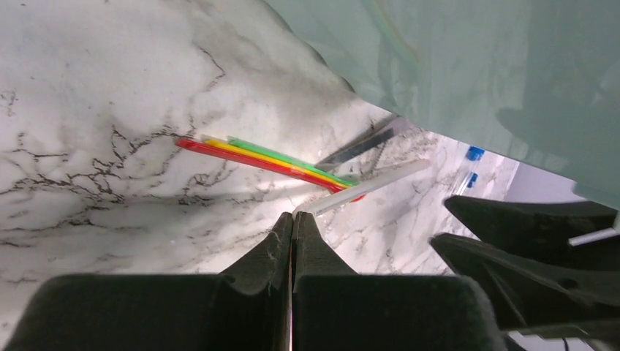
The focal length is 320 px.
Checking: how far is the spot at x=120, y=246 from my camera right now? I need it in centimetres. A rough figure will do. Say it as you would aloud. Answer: Thirteen centimetres
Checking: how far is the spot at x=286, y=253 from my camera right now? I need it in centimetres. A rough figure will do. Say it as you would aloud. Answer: Ten centimetres
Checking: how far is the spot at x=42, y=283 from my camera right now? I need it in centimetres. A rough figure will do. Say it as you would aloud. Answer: Eleven centimetres
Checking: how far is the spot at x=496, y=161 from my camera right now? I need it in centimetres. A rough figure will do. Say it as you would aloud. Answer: Fifty-one centimetres
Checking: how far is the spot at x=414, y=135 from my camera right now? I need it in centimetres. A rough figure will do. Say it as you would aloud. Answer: Twenty-seven centimetres
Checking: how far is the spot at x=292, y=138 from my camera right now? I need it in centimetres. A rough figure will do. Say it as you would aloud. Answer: Seventeen centimetres
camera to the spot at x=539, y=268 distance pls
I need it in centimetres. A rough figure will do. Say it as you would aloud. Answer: Twenty centimetres
